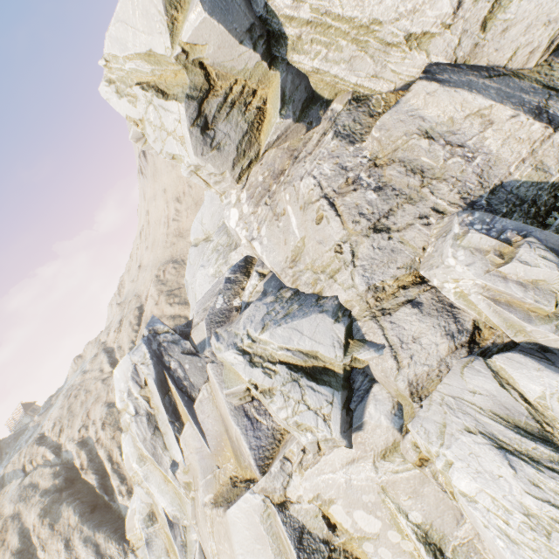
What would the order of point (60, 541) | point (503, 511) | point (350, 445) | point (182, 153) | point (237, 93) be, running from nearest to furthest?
1. point (503, 511)
2. point (350, 445)
3. point (237, 93)
4. point (182, 153)
5. point (60, 541)

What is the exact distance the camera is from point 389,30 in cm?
895

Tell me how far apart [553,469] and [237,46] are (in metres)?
15.2

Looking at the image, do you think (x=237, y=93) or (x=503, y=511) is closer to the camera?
(x=503, y=511)

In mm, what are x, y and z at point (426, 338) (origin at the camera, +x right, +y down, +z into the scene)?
(4431, 1775, 8414)

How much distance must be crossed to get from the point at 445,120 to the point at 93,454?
30441 millimetres

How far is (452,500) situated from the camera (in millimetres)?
7832

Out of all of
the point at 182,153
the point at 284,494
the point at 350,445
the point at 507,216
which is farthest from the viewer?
the point at 182,153

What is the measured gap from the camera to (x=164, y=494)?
46.0ft

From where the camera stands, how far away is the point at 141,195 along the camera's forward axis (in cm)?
5900

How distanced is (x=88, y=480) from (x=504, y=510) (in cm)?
2558

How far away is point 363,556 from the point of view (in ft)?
28.1

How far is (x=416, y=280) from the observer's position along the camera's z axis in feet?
29.5

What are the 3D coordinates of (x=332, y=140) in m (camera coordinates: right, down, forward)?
(2.06, -5.44, 10.91)

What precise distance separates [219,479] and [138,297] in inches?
1218

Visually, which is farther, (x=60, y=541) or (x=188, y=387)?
(x=60, y=541)

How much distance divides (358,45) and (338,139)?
9.73 feet

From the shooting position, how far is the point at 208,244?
68.6 ft

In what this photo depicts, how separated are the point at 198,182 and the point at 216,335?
26.7ft

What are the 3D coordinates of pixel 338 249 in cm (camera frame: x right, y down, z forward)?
(213, -109, 1009)

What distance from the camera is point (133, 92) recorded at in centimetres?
1325

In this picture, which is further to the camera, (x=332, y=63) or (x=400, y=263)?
(x=332, y=63)

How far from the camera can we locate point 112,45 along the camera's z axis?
12375mm
